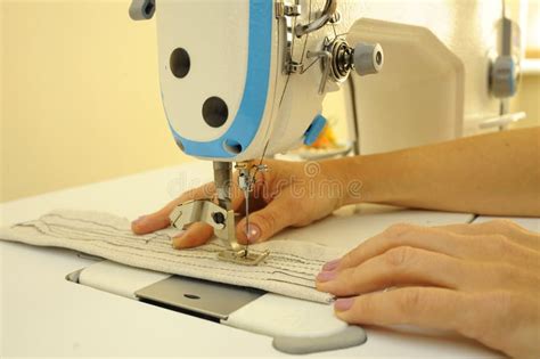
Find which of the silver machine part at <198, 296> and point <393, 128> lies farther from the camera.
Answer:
point <393, 128>
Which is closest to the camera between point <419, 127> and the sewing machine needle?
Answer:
the sewing machine needle
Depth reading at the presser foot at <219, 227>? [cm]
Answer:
40.9 cm
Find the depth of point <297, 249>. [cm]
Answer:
42.5 cm
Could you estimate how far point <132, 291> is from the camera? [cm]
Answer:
38.4 cm
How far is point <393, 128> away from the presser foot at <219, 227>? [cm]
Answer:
22.9 cm
